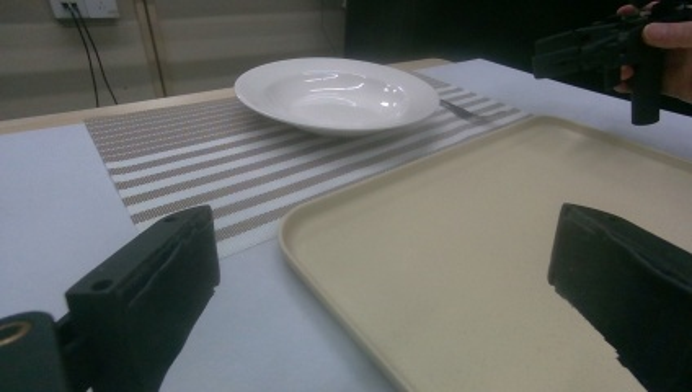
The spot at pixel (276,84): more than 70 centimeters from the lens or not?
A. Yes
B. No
B
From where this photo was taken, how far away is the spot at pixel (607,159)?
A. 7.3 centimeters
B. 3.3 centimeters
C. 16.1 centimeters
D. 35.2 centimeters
D
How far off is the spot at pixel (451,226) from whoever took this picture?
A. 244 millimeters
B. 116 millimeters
A
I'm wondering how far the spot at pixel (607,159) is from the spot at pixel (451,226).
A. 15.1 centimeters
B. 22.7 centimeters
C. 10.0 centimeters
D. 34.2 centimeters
B
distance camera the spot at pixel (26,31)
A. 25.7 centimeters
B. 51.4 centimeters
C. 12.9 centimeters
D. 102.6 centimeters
D
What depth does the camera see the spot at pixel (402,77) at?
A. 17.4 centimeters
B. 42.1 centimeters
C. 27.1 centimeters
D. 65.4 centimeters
B
